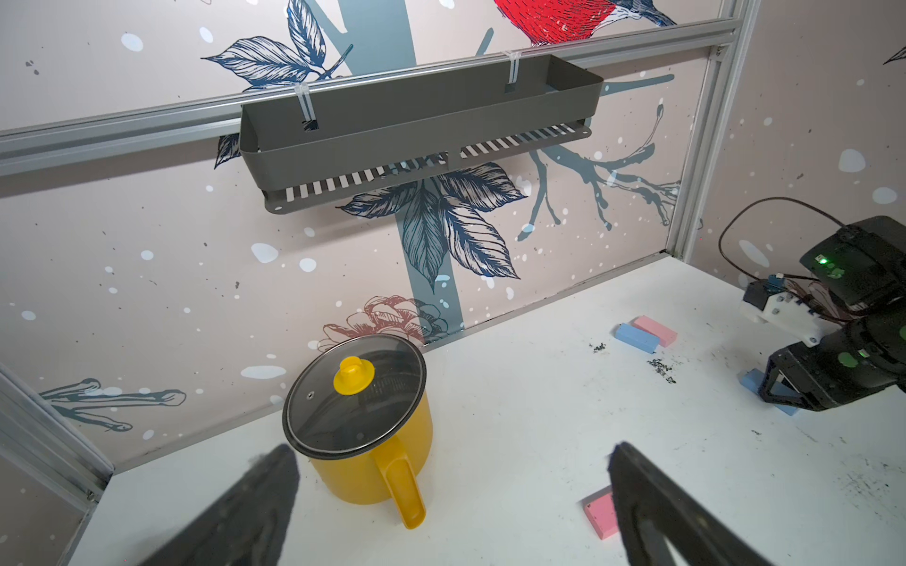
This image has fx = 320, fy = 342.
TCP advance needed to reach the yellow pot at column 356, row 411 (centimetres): 19.0
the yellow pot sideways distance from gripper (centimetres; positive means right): -10.4
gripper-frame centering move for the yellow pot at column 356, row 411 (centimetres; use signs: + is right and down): [-10.4, 19.7]
